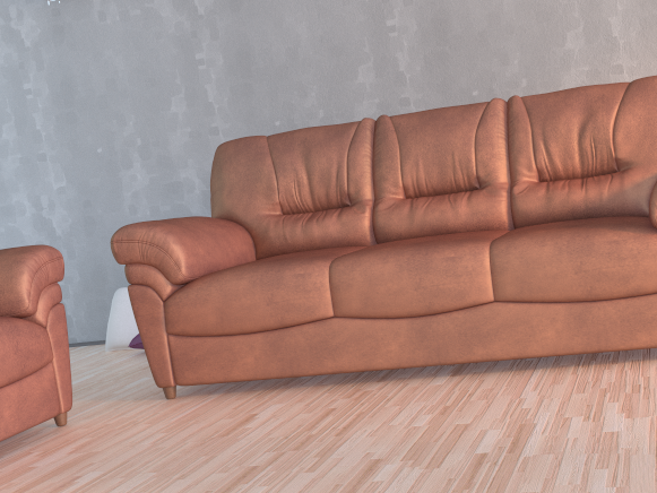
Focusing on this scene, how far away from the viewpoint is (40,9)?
18.6 ft

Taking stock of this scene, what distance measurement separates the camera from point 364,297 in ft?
11.1

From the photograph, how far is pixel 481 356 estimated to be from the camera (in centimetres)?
330

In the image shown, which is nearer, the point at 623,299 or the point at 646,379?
the point at 646,379

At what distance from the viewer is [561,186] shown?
12.5ft

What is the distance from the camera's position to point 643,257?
309cm

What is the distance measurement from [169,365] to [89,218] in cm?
224

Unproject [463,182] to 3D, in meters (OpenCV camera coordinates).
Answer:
(0.54, -0.25, 3.98)

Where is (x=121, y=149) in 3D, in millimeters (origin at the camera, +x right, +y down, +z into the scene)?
(-1124, -524, 5594)

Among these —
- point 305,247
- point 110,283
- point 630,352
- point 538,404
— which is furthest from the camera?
point 110,283

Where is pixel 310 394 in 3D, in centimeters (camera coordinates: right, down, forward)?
(-6, 51, 343)

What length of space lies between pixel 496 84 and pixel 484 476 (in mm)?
3065

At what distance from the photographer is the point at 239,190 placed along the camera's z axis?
4282 mm

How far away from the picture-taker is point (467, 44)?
4957 mm

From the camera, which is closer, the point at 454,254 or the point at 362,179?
the point at 454,254

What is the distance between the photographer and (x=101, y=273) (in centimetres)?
571

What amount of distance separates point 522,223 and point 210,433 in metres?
1.50

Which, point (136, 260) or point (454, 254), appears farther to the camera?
point (136, 260)

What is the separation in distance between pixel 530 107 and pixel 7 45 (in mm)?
3186

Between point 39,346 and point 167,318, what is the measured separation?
482 millimetres

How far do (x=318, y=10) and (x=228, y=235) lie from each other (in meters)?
1.65

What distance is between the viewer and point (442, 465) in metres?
2.33

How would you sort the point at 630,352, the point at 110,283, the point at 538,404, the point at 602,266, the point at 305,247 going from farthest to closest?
the point at 110,283
the point at 305,247
the point at 630,352
the point at 602,266
the point at 538,404
